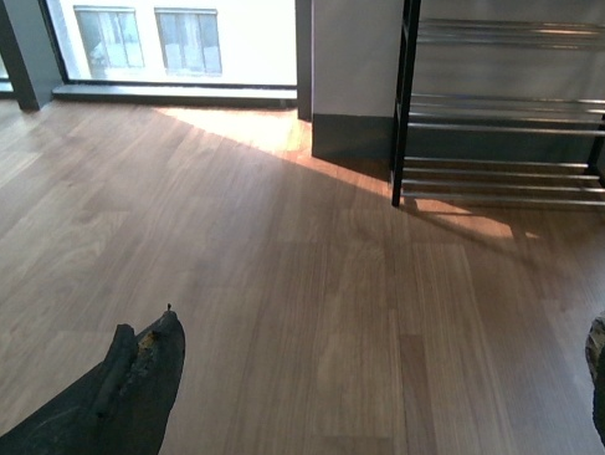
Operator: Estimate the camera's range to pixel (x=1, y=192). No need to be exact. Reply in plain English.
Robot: In camera coordinates, pixel (x=1, y=192) has a depth of 120 centimetres.
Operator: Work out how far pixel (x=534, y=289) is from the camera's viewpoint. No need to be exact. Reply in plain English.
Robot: The distance between the lens and pixel (x=534, y=289) is 83 centimetres.
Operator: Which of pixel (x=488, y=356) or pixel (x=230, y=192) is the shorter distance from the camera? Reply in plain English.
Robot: Between pixel (x=488, y=356) and pixel (x=230, y=192), the one that comes first in depth is pixel (x=488, y=356).
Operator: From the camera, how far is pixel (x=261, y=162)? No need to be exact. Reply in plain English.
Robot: Pixel (x=261, y=162) appears at a camera distance of 128 centimetres.
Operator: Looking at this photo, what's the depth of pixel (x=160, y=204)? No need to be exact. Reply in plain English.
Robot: The camera sees pixel (x=160, y=204) at a depth of 112 centimetres.
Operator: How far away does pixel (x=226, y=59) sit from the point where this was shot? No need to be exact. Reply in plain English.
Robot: The camera sees pixel (x=226, y=59) at a depth of 163 centimetres.
